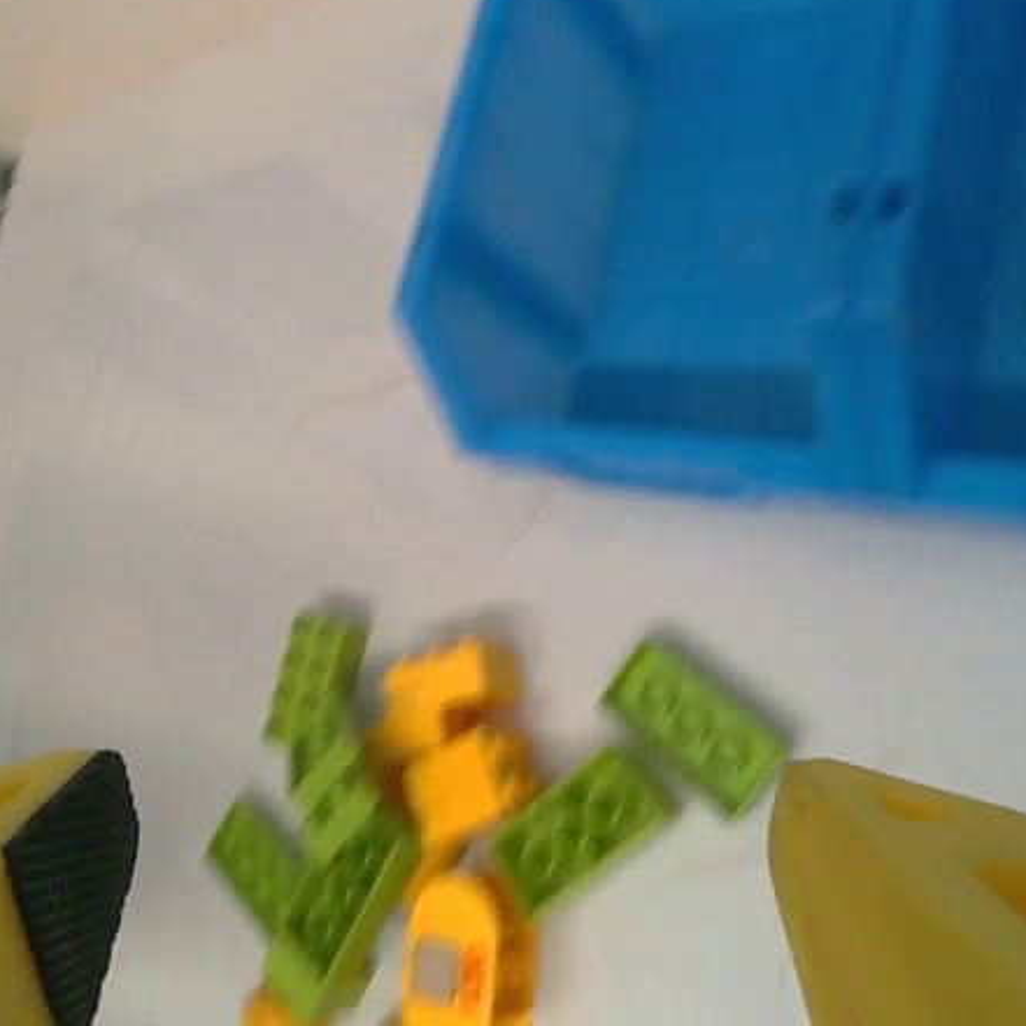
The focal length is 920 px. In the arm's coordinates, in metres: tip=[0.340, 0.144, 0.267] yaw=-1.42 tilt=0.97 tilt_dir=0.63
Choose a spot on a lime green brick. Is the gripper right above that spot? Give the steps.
Lime green brick: pixel (250, 852)
Going straight down, the gripper lands at: (884, 802)
Gap right in the picture: about -0.271 m
Gap up in the picture: about -0.022 m
Picture right, in the arm's axes = (cos(yaw), sin(yaw)) = (cos(-1.42), sin(-1.42)) = (0.150, -0.989)
Picture up, in the arm's axes = (-sin(yaw), cos(yaw)) = (0.989, 0.150)
Move = gap right * picture right + gap up * picture up = -0.271 * (0.150, -0.989) + (-0.022) * (0.989, 0.150) = (-0.062, 0.265) m
New position = tip + move = (0.340, 0.144) + (-0.062, 0.265) = (0.278, 0.409) m
Distance to move = sqrt((-0.062)^2 + 0.265^2) = 0.272 m
Lined up (within 0.02 m)? 0.272 >= 0.02, so no
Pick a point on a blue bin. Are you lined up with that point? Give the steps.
Blue bin: pixel (778, 166)
Going straight down, the gripper lands at: (884, 802)
Gap right in the picture: about -0.001 m
Gap up in the picture: about 0.245 m
Picture right, in the arm's axes = (cos(yaw), sin(yaw)) = (cos(-1.42), sin(-1.42)) = (0.150, -0.989)
Picture up, in the arm's axes = (-sin(yaw), cos(yaw)) = (0.989, 0.150)
Move = gap right * picture right + gap up * picture up = -0.001 * (0.150, -0.989) + 0.245 * (0.989, 0.150) = (0.242, 0.038) m
New position = tip + move = (0.340, 0.144) + (0.242, 0.038) = (0.582, 0.182) m
Distance to move = sqrt(0.242^2 + 0.038^2) = 0.245 m
Lined up (within 0.02 m)? 0.245 >= 0.02, so no
